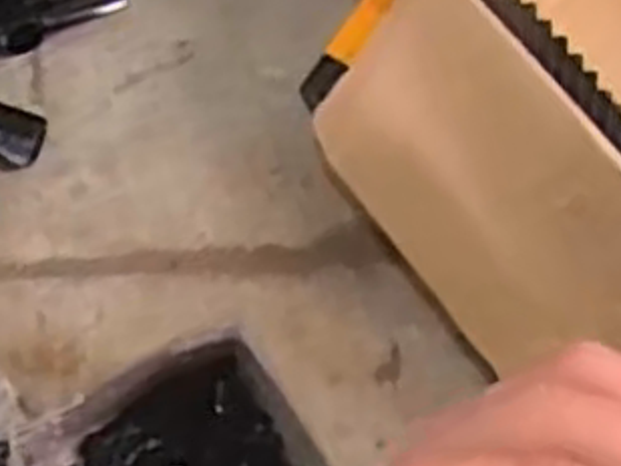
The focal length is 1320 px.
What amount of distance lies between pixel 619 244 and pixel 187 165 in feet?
0.853

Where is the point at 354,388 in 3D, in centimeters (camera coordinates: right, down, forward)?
(2.5, 8.8, 74.9)

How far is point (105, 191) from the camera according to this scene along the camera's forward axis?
0.764 m

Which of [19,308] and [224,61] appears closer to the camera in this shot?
[19,308]

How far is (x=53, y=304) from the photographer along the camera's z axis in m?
0.736

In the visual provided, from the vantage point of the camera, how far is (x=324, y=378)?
2.442 ft

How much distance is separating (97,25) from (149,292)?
17.6cm

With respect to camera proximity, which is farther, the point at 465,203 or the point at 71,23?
the point at 71,23

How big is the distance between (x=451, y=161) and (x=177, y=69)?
0.199 metres

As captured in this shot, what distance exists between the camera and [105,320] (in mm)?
735

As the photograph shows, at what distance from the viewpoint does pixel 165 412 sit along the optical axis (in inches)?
28.03

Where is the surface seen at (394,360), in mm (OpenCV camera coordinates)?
(48, 73, 759)

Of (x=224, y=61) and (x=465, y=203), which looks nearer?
(x=465, y=203)

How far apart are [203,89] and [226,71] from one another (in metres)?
0.019

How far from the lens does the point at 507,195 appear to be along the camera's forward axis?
695mm

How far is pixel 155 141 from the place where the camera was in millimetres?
794

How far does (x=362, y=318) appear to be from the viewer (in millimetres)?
760

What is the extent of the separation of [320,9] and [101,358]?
0.274 m

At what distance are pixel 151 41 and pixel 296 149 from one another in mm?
114

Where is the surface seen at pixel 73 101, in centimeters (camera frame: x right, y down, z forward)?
(-14.2, -7.9, 78.6)

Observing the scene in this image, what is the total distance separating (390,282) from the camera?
2.526 feet
